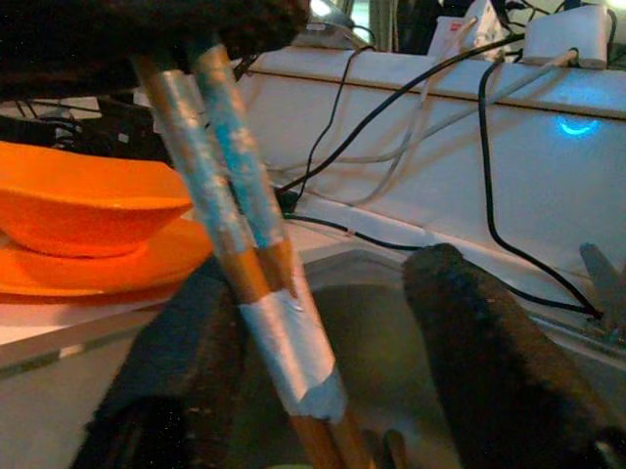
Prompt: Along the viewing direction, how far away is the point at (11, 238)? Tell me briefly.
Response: The depth of the point at (11, 238) is 27.7 cm.

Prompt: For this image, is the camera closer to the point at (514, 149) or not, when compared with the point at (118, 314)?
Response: Nope.

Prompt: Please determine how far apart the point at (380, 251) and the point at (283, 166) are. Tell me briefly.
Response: From the point at (380, 251) to the point at (283, 166) it is 21.0 cm.

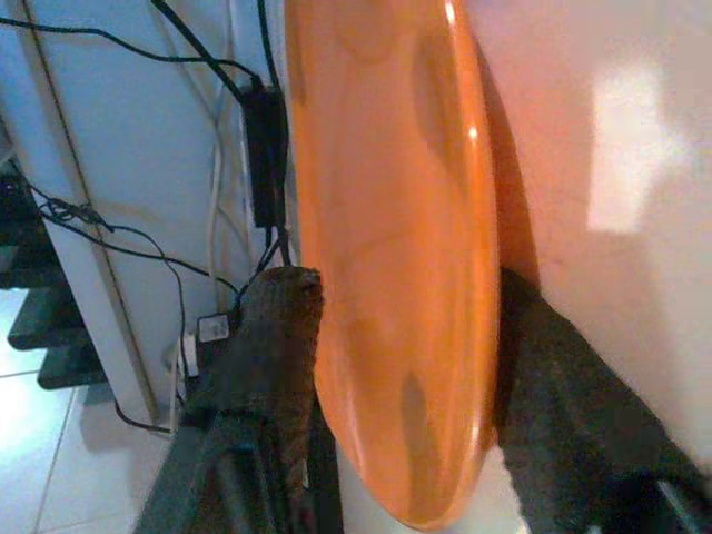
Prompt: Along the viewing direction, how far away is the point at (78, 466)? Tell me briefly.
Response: The depth of the point at (78, 466) is 64.4 cm.

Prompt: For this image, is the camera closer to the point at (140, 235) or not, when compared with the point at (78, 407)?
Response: Yep.

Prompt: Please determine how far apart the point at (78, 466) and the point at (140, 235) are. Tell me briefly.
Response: From the point at (78, 466) to the point at (140, 235) it is 39.1 cm.

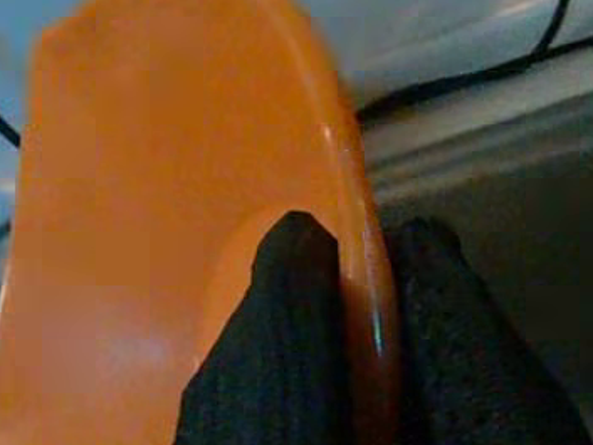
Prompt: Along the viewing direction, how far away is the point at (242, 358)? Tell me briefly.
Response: The depth of the point at (242, 358) is 6.8 cm.

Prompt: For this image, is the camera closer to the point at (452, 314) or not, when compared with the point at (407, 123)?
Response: Yep.

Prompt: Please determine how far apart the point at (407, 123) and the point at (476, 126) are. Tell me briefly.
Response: From the point at (407, 123) to the point at (476, 126) it is 4.1 cm.

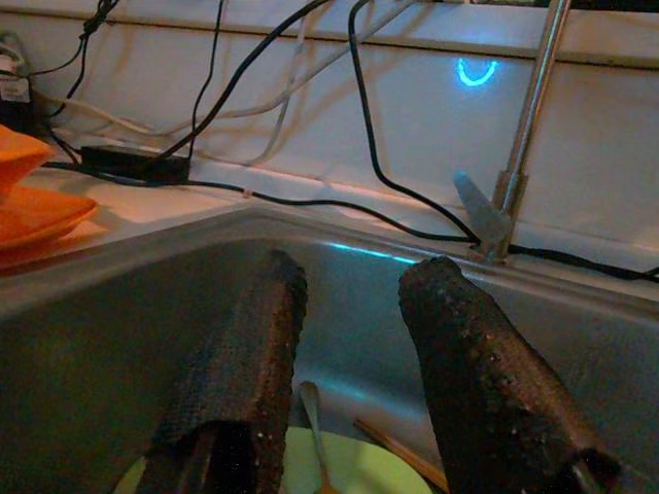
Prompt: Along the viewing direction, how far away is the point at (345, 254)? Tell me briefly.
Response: The depth of the point at (345, 254) is 41.4 cm.

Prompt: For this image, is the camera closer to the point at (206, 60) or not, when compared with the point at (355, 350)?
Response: Nope.

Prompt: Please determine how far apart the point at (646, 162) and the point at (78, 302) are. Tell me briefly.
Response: From the point at (646, 162) to the point at (78, 302) it is 49.3 cm.

